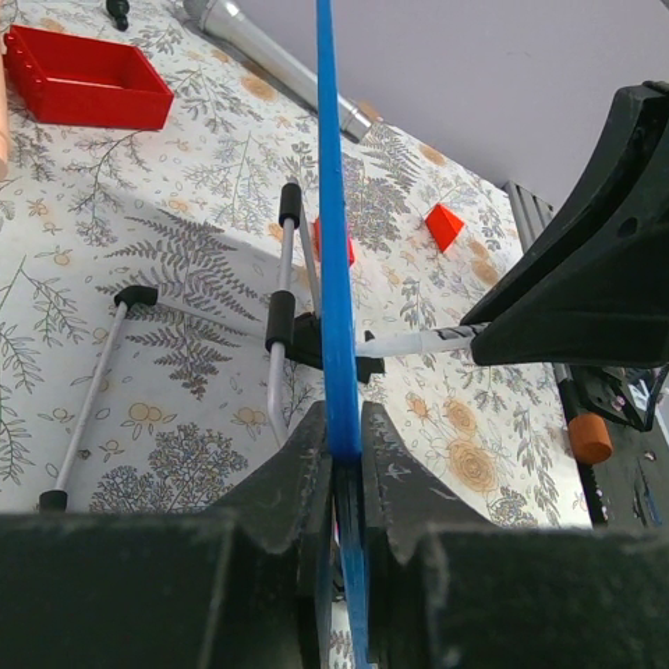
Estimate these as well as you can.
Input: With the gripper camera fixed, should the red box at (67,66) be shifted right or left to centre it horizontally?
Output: right
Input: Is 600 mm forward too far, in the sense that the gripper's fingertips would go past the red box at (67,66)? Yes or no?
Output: yes
